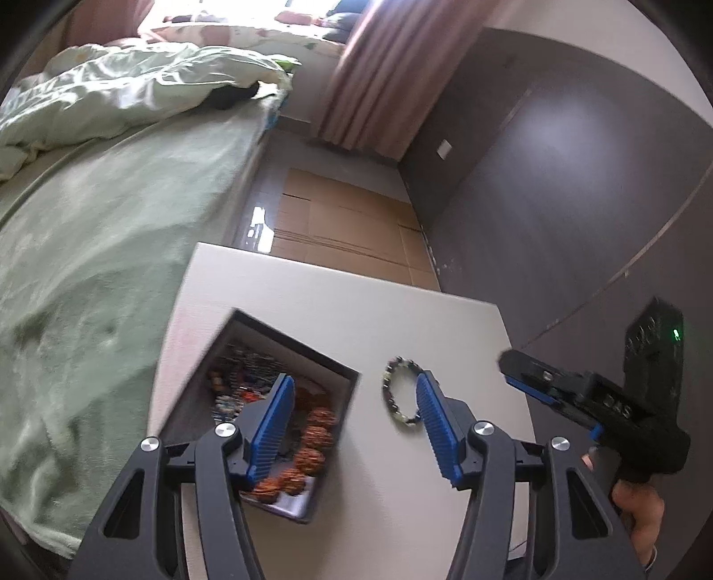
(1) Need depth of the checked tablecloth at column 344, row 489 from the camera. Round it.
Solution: I don't see a checked tablecloth.
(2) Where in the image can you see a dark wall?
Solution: column 556, row 179
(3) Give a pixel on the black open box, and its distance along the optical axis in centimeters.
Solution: column 285, row 357, 20 cm
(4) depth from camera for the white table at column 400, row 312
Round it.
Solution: Looks like 33 cm.
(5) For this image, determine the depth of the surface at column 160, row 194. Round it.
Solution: Depth: 28 cm.
